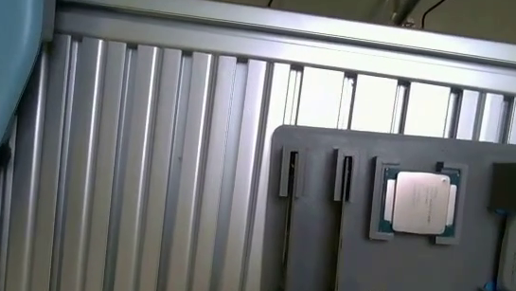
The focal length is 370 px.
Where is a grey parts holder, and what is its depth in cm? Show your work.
Position in the image: (325, 263)
Endpoints: (264, 256), (492, 275)
Size in the image = √((492 - 264)² + (275 - 256)²) = 229 px
True size ≈ 17.0 cm
Distance from the camera = focal length · true size / size in the image = 370 · 17.0 / 229 = 27.5 cm
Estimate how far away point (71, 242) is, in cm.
27.4
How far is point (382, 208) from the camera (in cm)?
25.9
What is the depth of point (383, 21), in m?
1.080
